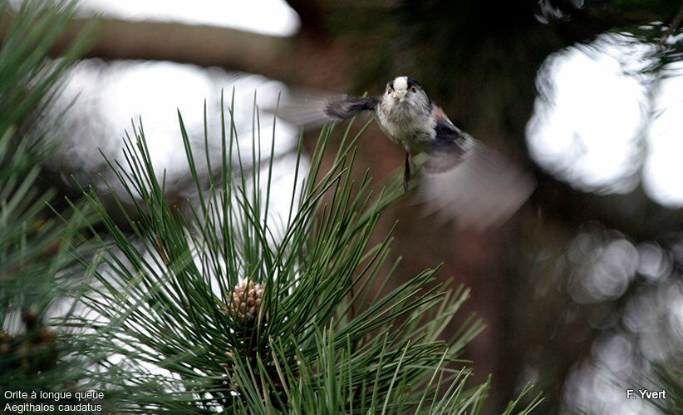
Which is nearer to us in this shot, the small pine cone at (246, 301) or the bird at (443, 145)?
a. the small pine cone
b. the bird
a
